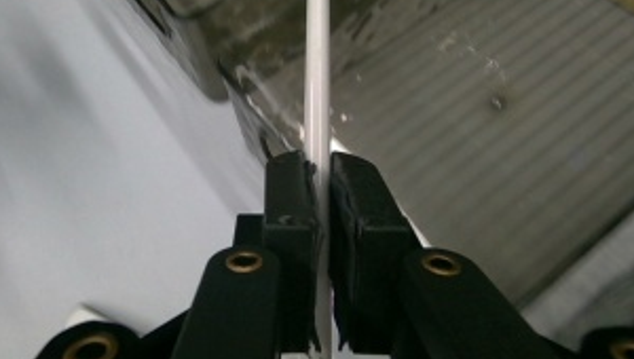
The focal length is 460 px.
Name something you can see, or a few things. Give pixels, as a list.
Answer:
- chopstick (315,39)

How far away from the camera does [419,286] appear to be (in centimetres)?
6.6

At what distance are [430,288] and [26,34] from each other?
0.356 meters

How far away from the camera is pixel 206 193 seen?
25.5cm

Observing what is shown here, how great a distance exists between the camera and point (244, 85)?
0.196 meters

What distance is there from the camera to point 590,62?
11.03 inches

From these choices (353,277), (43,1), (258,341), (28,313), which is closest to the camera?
(258,341)

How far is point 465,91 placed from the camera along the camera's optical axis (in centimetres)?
27.5

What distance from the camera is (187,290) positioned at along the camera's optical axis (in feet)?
0.766

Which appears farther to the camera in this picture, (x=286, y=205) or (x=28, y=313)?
(x=28, y=313)

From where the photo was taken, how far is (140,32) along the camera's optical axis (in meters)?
0.306

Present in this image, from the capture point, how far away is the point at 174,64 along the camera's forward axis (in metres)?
0.293

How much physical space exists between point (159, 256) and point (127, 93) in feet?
0.372

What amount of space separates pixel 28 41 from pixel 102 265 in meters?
0.187

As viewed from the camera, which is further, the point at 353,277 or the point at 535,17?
the point at 535,17

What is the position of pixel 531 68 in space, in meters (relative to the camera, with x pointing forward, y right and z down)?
(0.280, 0.125, -0.066)

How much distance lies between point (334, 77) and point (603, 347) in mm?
239

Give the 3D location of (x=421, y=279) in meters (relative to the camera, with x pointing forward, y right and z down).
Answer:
(0.068, 0.015, 0.014)
